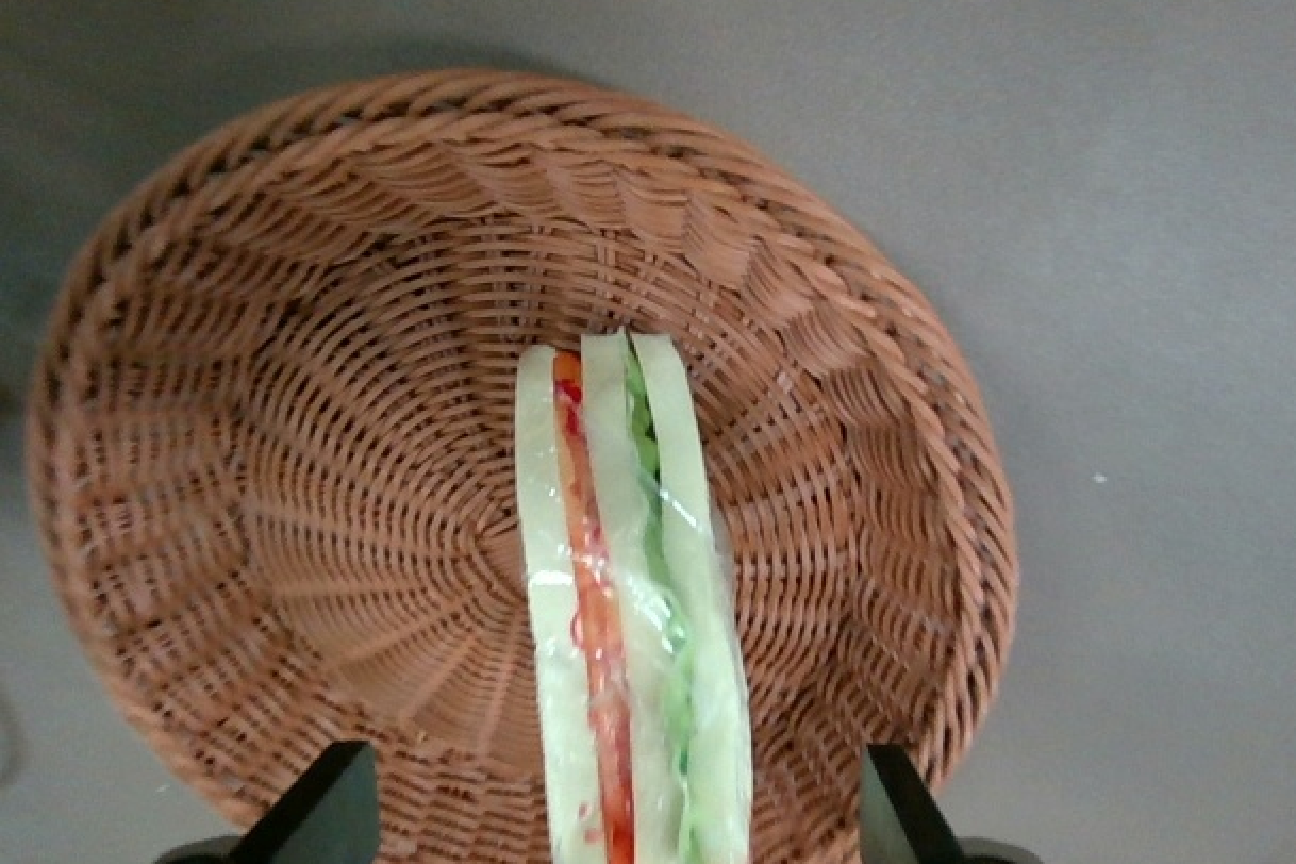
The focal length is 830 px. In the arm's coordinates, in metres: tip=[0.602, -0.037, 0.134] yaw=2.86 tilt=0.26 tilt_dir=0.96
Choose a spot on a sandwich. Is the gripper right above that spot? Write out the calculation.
Sandwich: at (626, 671)
Going straight down, the gripper lands at: (648, 643)
Offset right in the picture ≈ -0.005 m
Offset up in the picture ≈ -0.005 m
Picture right, in the arm's axes = (cos(yaw), sin(yaw)) = (cos(2.86), sin(2.86)) = (-0.961, 0.278)
Picture up, in the arm's axes = (-sin(yaw), cos(yaw)) = (-0.278, -0.961)
Move = offset right × picture right + offset up × picture up = -0.005 × (-0.961, 0.278) + (-0.005) × (-0.278, -0.961) = (0.006, 0.003) m
Target = tip + move = (0.602, -0.037) + (0.006, 0.003) = (0.608, -0.034) m
Distance to move = √(0.006² + 0.003²) = 0.007 m
Lined up (within 0.02 m)? 0.007 < 0.02, so yes
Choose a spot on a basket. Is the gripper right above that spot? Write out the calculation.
Basket: at (254, 458)
Going straight down, the gripper lands at: (648, 643)
Offset right in the picture ≈ -0.144 m
Offset up in the picture ≈ 0.013 m
Picture right, in the arm's axes = (cos(yaw), sin(yaw)) = (cos(2.86), sin(2.86)) = (-0.961, 0.278)
Picture up, in the arm's axes = (-sin(yaw), cos(yaw)) = (-0.278, -0.961)
Move = offset right × picture right + offset up × picture up = -0.144 × (-0.961, 0.278) + 0.013 × (-0.278, -0.961) = (0.135, -0.053) m
Target = tip + move = (0.602, -0.037) + (0.135, -0.053) = (0.737, -0.090) m
Distance to move = √(0.135² + (-0.053)²) = 0.145 m
Lined up (within 0.02 m)? 0.145 ≥ 0.02, so no
